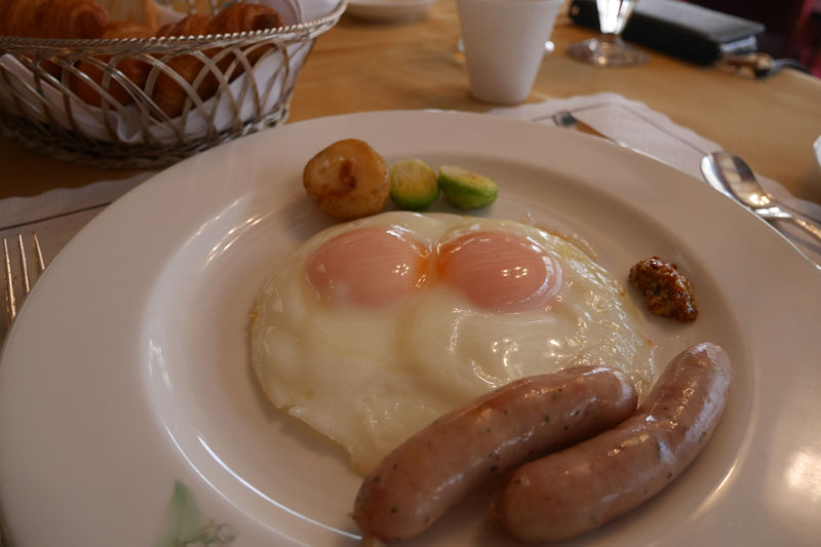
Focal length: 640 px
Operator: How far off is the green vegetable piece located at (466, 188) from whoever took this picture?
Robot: 278 mm, roughly.
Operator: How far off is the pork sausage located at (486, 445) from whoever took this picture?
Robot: 173 mm, roughly.
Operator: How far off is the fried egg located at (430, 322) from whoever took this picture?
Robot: 221 mm, roughly.
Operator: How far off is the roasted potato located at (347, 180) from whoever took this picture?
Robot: 262 mm, roughly.
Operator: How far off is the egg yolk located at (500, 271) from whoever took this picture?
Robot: 236 mm, roughly.
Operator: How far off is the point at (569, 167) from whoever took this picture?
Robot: 299 mm, roughly.
